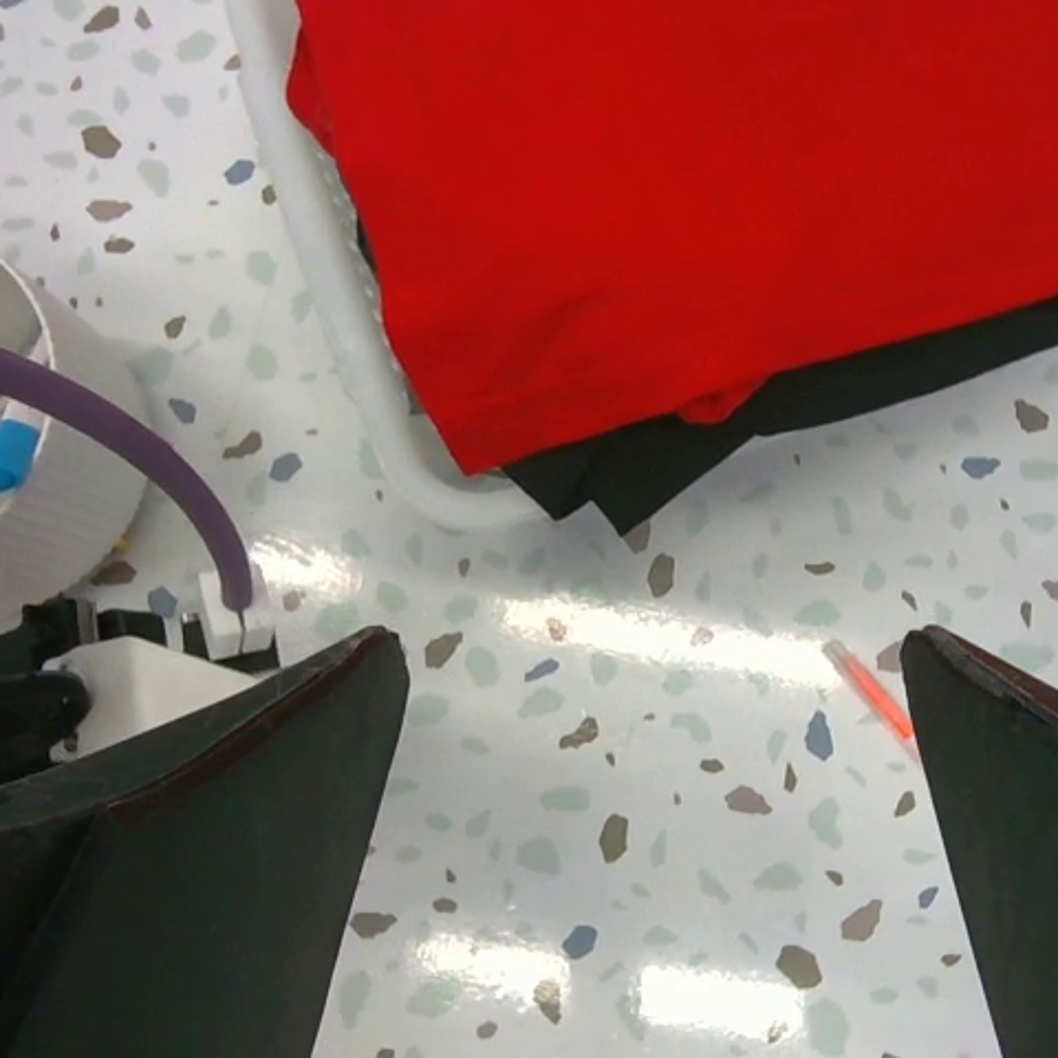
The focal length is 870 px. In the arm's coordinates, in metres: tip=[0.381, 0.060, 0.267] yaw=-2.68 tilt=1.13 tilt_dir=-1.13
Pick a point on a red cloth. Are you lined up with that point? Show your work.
Red cloth: at (638, 208)
Spot straight below the gripper: (629, 721)
Error right in the image ≈ -0.002 m
Error up in the image ≈ 0.144 m
Image right, in the arm's axes = (cos(yaw), sin(yaw)) = (cos(-2.68), sin(-2.68)) = (-0.895, -0.445)
Image up, in the arm's axes = (-sin(yaw), cos(yaw)) = (0.445, -0.895)
Move = error right × image right + error up × image up = -0.002 × (-0.895, -0.445) + 0.144 × (0.445, -0.895) = (0.066, -0.128) m
New position = tip + move = (0.381, 0.060) + (0.066, -0.128) = (0.447, -0.068) m
Distance to move = √(0.066² + (-0.128)²) = 0.144 m
Lined up (within 0.02 m)? 0.144 ≥ 0.02, so no
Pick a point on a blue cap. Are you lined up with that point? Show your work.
Blue cap: at (7, 463)
Spot straight below the gripper: (629, 721)
Error right in the image ≈ -0.215 m
Error up in the image ≈ 0.078 m
Image right, in the arm's axes = (cos(yaw), sin(yaw)) = (cos(-2.68), sin(-2.68)) = (-0.895, -0.445)
Image up, in the arm's axes = (-sin(yaw), cos(yaw)) = (0.445, -0.895)
Move = error right × image right + error up × image up = -0.215 × (-0.895, -0.445) + 0.078 × (0.445, -0.895) = (0.227, 0.026) m
New position = tip + move = (0.381, 0.060) + (0.227, 0.026) = (0.608, 0.086) m
Distance to move = √(0.227² + 0.026²) = 0.228 m
Lined up (within 0.02 m)? 0.228 ≥ 0.02, so no
